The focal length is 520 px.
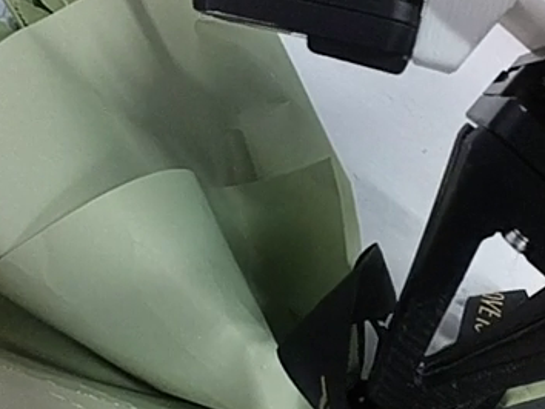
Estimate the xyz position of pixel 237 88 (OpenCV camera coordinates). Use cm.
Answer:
(-1.5, -4.8, 21.5)

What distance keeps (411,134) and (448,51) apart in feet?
0.575

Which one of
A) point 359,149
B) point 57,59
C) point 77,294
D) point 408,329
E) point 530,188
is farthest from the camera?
point 359,149

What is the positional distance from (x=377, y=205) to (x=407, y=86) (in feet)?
0.272

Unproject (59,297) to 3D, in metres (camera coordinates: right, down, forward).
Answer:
(-0.062, 0.026, 0.142)

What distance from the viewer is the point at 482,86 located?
0.301 meters

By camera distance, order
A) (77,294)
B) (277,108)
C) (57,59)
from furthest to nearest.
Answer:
(277,108) > (57,59) > (77,294)

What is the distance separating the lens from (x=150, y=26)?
0.704 ft

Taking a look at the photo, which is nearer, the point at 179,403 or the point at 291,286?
the point at 179,403

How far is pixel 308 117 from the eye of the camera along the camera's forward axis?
0.690 ft

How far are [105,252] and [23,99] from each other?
5.9cm

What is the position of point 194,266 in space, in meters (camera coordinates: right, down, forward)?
(-0.023, 0.018, 0.151)

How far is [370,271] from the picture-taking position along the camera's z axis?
0.137 metres

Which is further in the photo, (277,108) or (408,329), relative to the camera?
(277,108)

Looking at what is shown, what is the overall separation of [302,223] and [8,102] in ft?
0.362

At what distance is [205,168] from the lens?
0.665 feet

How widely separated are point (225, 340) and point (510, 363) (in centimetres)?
7.7

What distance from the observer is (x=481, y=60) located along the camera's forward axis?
311mm

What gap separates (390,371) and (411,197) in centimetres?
14.3

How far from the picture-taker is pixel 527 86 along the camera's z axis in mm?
95

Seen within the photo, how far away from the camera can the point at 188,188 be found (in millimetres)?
162

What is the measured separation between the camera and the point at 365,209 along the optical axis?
9.80 inches

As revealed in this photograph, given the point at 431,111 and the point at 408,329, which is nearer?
the point at 408,329
